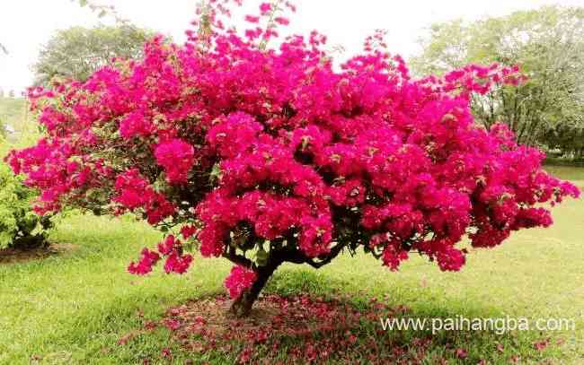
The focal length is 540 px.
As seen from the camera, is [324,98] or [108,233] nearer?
[324,98]

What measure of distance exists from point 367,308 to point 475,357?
5.88 feet

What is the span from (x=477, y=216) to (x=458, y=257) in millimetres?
511

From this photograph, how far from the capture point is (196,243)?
4656 millimetres

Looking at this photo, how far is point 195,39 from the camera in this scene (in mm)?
5184

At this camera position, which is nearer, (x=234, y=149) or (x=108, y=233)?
(x=234, y=149)

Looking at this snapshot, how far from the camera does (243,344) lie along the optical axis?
5.70 metres

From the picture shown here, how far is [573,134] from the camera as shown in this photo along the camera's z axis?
4262 cm

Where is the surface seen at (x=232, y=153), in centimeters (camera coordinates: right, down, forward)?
(-44, -21, 396)

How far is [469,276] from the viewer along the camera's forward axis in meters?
9.15

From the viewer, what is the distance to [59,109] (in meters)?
5.93

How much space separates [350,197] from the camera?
419cm

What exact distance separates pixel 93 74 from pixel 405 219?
3408 millimetres

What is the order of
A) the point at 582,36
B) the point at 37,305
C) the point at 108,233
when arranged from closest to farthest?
1. the point at 37,305
2. the point at 108,233
3. the point at 582,36

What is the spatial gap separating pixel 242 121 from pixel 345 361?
2.79 meters

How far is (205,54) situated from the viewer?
4.91 m

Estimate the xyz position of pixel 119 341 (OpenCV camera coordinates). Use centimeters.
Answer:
(-184, 170, 574)

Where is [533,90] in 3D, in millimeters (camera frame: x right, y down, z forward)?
(13940, -5348, 31047)

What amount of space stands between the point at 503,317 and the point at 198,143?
4621 millimetres

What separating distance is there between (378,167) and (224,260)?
6.14m

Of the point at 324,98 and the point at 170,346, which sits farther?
the point at 170,346

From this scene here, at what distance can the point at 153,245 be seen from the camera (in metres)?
10.5

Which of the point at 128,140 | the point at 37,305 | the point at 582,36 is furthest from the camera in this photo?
the point at 582,36
